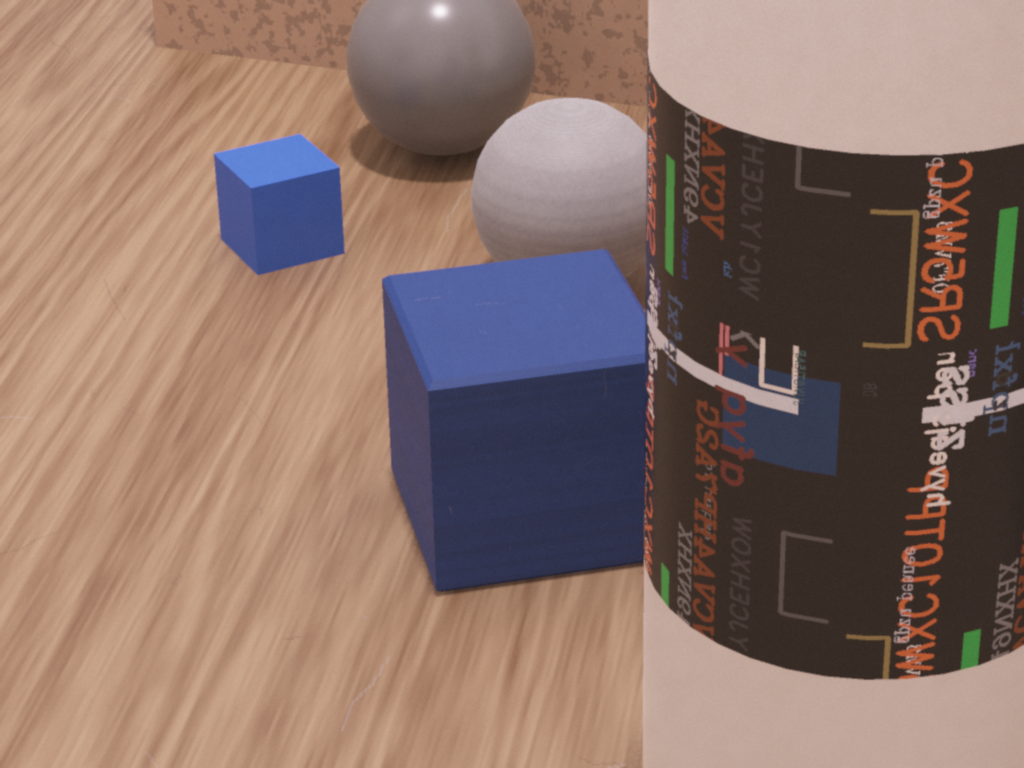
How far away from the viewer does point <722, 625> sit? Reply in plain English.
The depth is 13.1 in.
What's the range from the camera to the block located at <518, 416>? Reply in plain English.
15.9 in or so.
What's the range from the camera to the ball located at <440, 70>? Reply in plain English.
Roughly 21.5 in from the viewpoint.
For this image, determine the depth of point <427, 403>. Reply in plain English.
Close to 15.8 in.
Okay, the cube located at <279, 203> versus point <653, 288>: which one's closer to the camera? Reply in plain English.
Point <653, 288> is nearer.
